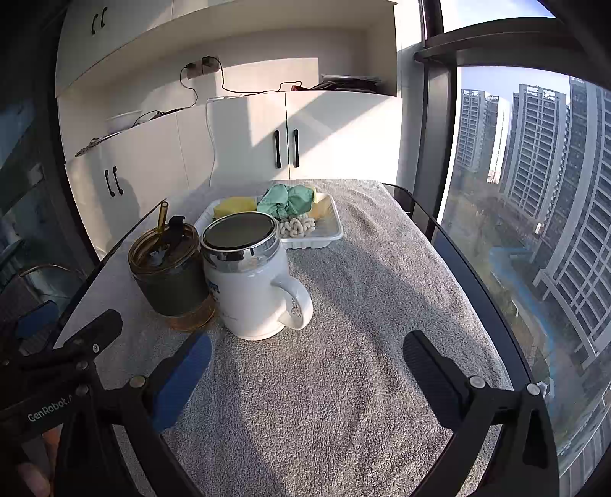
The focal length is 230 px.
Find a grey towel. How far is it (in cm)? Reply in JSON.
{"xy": [321, 410], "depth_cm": 18.8}
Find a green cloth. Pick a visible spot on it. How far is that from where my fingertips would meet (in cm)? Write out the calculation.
Where the fingertips would meet: at (308, 329), depth ≈ 12.9 cm
Green cloth: at (281, 202), depth ≈ 37.8 cm
Ahead = object depth - fingertip depth = 37.8 - 12.9 = 24.9 cm
Right of the fingertips ≈ -4.3 cm
Down from the fingertips ≈ -14.0 cm
Total distance = √(ahead² + right² + down²) = √(24.9² + (-4.3)² + (-14.0)²) = 28.9 cm
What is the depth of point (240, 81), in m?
0.832
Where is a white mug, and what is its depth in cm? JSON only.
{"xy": [253, 289], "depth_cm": 20.6}
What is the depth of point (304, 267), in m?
0.354
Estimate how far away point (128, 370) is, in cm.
20.3
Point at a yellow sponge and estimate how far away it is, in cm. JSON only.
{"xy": [234, 204], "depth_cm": 42.0}
